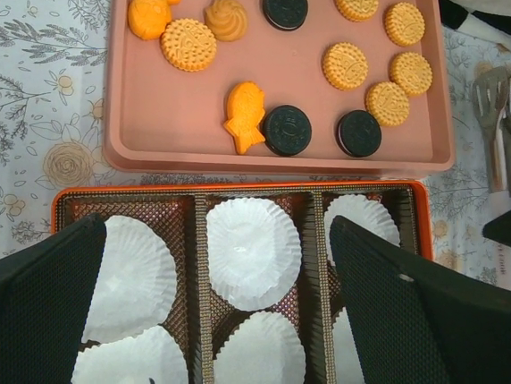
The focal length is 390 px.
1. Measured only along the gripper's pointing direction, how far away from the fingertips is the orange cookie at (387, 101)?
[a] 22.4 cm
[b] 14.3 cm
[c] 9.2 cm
a
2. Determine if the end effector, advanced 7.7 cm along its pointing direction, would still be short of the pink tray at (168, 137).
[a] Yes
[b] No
a
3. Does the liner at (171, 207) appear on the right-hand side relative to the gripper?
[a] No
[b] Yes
a
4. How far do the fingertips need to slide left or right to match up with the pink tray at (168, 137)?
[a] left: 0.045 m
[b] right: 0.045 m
a
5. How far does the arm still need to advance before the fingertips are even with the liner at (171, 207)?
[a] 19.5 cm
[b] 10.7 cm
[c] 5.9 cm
b
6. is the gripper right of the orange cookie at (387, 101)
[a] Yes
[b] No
b
